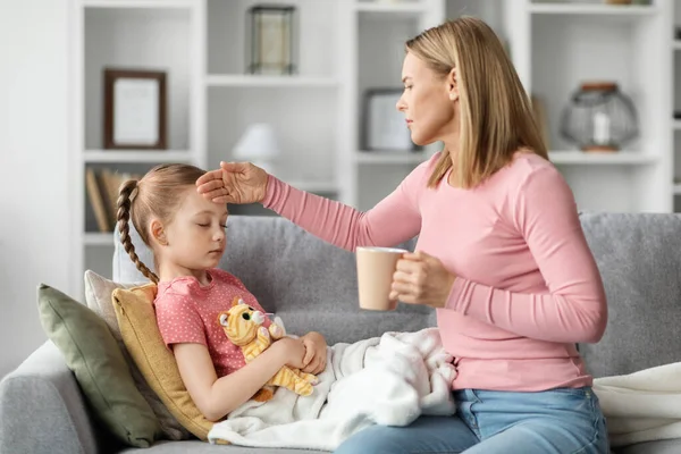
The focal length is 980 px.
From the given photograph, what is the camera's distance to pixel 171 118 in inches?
172

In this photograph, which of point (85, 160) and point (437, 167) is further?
point (85, 160)

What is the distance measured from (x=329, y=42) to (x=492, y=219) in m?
2.88

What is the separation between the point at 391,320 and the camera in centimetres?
238

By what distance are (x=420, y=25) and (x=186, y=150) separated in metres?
1.18

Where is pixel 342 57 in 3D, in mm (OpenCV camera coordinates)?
(7, -726, 4191)

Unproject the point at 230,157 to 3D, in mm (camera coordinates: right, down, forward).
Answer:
(-490, -312, 4379)

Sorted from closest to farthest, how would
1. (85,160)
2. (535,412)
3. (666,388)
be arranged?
(535,412)
(666,388)
(85,160)

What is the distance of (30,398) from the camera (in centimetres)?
179

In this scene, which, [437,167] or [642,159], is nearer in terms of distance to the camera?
[437,167]

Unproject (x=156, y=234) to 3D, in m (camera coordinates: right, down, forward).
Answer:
(-0.39, 0.02, 2.08)

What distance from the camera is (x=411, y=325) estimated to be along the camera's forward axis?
7.86 feet

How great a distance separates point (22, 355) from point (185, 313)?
2421mm

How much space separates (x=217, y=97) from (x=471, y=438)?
9.53 ft

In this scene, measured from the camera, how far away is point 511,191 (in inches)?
66.8

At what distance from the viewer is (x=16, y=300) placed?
13.5 feet

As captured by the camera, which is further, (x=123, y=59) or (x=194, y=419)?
(x=123, y=59)

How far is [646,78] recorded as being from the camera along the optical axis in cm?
443

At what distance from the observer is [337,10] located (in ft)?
14.1

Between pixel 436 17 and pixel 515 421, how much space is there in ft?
9.09

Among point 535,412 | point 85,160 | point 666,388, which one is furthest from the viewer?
point 85,160

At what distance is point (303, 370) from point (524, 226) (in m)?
0.60

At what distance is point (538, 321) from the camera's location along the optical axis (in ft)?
5.32
